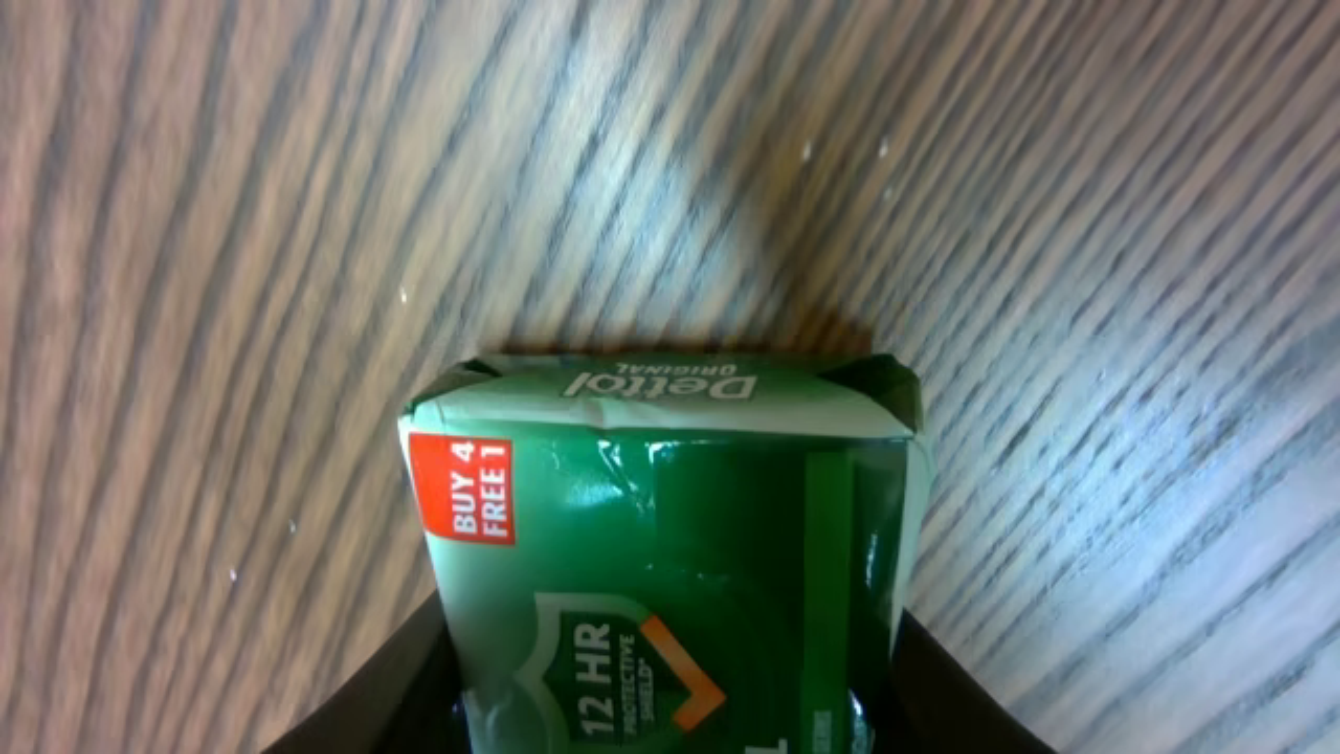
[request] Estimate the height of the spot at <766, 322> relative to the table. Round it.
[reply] 0 cm
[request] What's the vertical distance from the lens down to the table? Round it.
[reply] 9 cm
